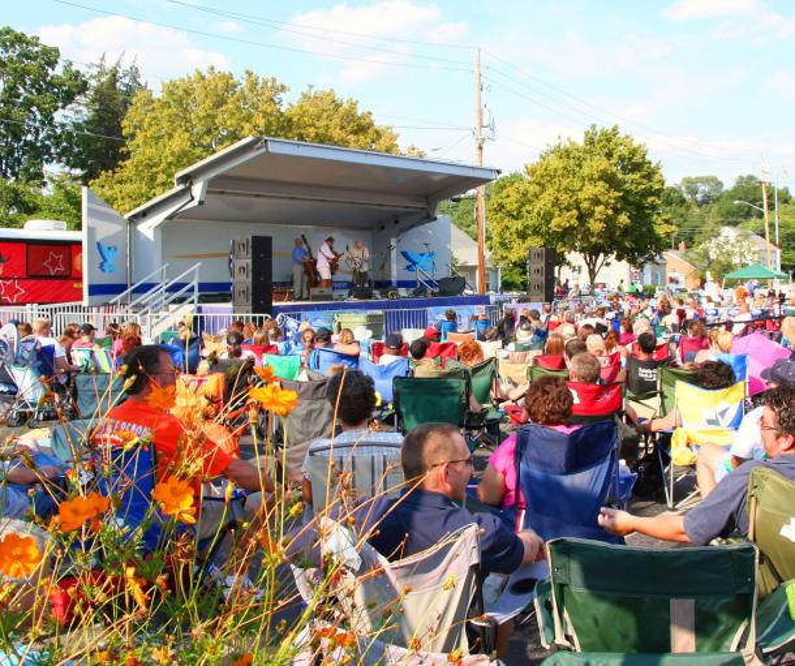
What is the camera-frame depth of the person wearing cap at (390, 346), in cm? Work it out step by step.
Edges: (398, 331), (388, 363)
True size parallel to the image plane: about 34.5 cm
Size in the image = sqrt((398 - 388)^2 + (363 - 331)^2) = 34 px
Focal length: about 820 px
Distance from the camera = focal length * true size / size in the image = 820 * 34.5 / 34 = 832.1 cm
